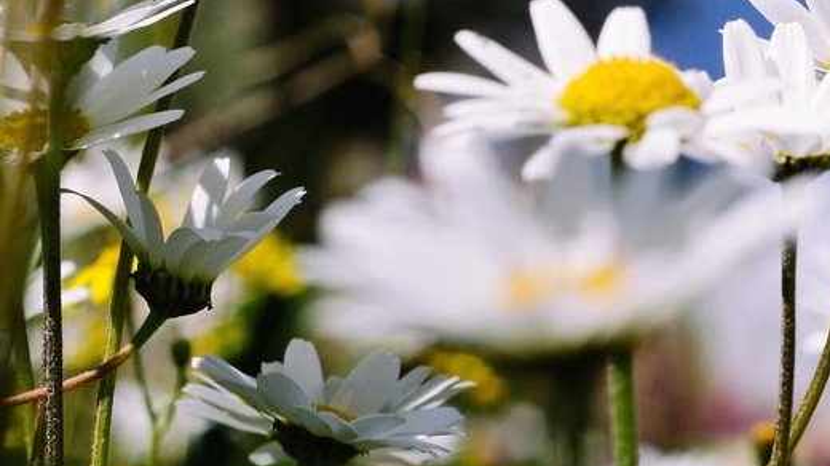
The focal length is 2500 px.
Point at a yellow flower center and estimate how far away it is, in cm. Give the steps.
Position in the image: (624, 93)
Endpoints: (557, 101), (688, 86)
Size in the image = √((688 - 557)² + (101 - 86)²) = 132 px
Real size ≈ 1.8 cm
Depth = focal length × real size / size in the image = 2500 × 1.8 / 132 = 34.1 cm
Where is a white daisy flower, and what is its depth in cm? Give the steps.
Position in the image: (535, 256)
Endpoints: (310, 270), (779, 236)
Size in the image = √((779 - 310)² + (270 - 236)²) = 470 px
Real size ≈ 5.7 cm
Depth = focal length × real size / size in the image = 2500 × 5.7 / 470 = 30.3 cm
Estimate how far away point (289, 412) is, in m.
0.37
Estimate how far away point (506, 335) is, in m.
0.29
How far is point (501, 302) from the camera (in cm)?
29.8
